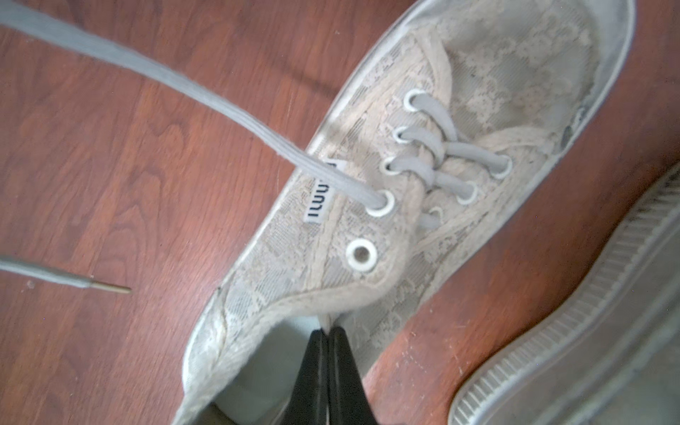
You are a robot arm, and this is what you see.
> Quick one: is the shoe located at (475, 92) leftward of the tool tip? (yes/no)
No
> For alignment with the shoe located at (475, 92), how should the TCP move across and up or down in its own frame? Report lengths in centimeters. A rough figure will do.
right 7, then up 8
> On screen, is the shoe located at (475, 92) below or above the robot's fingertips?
Above
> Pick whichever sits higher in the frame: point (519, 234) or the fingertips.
Point (519, 234)
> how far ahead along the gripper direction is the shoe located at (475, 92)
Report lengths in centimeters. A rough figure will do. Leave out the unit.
6
